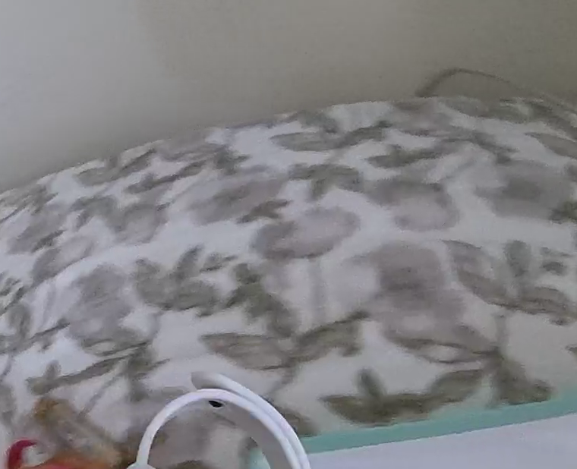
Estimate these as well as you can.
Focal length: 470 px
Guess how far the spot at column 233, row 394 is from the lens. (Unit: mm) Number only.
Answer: 110
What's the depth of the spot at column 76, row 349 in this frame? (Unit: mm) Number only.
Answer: 289
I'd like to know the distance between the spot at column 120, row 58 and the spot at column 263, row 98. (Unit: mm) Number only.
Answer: 142
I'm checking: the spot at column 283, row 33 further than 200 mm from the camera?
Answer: yes
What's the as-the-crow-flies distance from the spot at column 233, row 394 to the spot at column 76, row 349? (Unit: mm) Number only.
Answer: 225
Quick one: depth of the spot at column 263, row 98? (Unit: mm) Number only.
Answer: 443
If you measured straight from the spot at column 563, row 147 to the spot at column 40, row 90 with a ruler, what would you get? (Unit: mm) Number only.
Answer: 489
